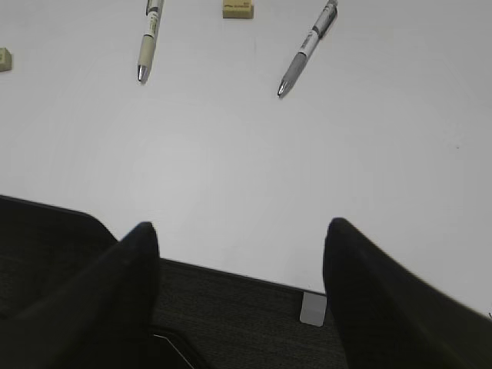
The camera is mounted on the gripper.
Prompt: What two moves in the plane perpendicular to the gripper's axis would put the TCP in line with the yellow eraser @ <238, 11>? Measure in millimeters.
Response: It's 1 millimeter right and 60 millimeters up.

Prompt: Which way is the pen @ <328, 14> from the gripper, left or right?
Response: Right.

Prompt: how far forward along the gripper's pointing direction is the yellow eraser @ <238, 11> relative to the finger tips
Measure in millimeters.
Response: Looks like 344 millimeters.

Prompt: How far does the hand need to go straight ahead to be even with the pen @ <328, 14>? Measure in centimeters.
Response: Close to 34.1 centimeters.

